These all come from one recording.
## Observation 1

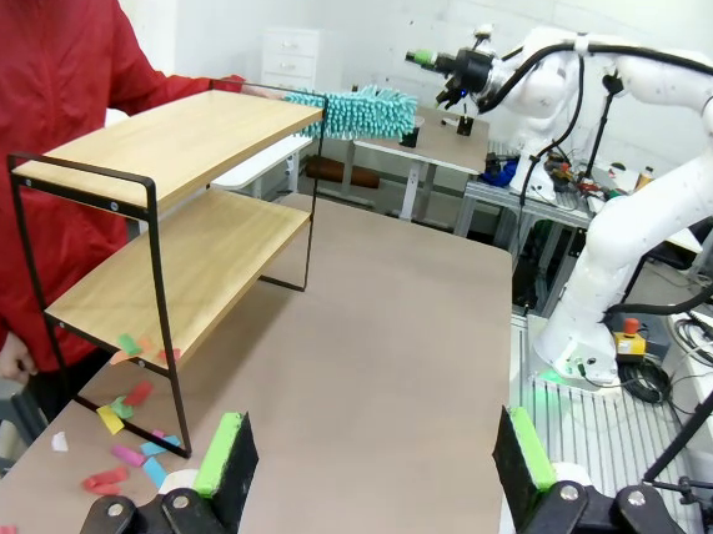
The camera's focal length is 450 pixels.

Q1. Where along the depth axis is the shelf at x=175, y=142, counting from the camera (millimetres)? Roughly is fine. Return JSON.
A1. {"answer_mm": 445}

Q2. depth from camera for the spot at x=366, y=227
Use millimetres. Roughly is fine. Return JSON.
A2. {"answer_mm": 1090}

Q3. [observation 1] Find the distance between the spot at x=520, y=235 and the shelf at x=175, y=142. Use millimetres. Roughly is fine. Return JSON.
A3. {"answer_mm": 1900}

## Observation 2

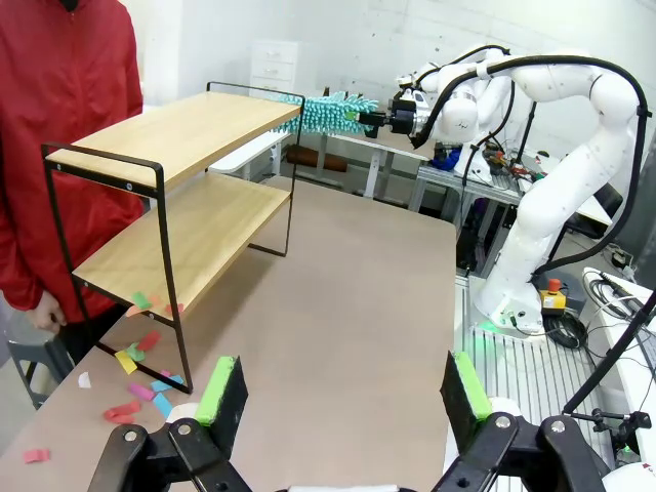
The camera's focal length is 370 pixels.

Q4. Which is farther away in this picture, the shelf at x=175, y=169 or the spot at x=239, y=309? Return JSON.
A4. {"answer": "spot at x=239, y=309"}

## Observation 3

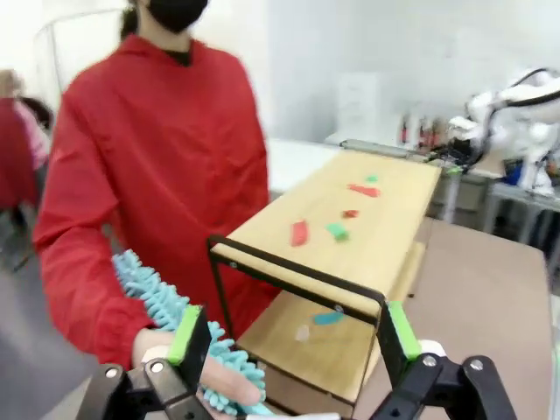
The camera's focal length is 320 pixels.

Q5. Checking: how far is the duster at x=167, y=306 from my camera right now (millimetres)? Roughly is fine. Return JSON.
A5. {"answer_mm": 311}

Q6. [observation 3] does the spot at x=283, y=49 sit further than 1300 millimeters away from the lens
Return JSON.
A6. {"answer": true}

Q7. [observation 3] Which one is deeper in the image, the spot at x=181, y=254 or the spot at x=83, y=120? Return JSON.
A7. {"answer": "spot at x=181, y=254"}

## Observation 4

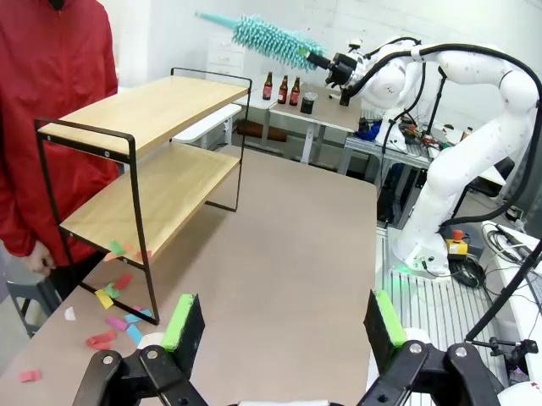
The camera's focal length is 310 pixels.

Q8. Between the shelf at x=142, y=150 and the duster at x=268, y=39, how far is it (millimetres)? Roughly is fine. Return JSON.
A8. {"answer_mm": 594}

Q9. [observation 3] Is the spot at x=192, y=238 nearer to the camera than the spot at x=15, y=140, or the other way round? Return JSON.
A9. {"answer": "spot at x=192, y=238"}

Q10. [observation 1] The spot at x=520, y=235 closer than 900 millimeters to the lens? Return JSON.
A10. {"answer": false}

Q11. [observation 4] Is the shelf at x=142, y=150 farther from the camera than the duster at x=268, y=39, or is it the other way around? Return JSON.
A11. {"answer": "duster"}

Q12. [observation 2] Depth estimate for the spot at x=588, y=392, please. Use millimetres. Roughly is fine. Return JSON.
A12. {"answer_mm": 555}

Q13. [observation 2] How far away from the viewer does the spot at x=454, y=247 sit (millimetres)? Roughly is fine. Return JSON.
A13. {"answer_mm": 993}

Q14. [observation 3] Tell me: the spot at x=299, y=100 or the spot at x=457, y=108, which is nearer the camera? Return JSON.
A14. {"answer": "spot at x=299, y=100"}

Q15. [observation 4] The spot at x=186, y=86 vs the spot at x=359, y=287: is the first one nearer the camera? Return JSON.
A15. {"answer": true}

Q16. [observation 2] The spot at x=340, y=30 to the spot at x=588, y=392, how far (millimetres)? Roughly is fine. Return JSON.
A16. {"answer_mm": 3482}

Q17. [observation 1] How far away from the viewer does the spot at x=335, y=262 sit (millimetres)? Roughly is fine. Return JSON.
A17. {"answer_mm": 940}

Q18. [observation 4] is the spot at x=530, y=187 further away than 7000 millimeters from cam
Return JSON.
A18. {"answer": false}

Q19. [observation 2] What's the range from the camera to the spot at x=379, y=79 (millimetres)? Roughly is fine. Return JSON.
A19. {"answer_mm": 3255}

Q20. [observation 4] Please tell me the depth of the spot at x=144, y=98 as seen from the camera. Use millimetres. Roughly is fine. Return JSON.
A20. {"answer_mm": 485}

